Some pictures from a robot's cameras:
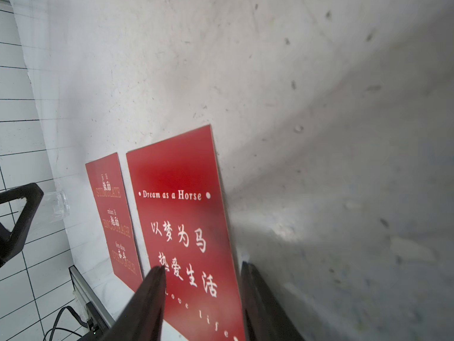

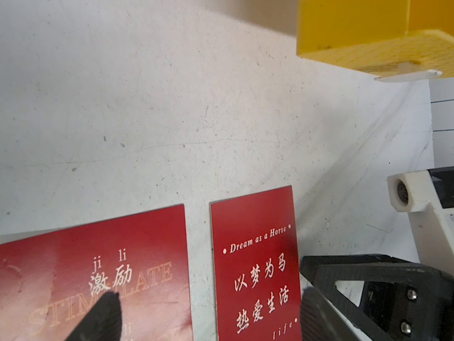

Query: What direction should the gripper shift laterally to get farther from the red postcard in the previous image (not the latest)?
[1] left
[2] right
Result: 2
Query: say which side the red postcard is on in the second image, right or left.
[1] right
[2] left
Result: 2
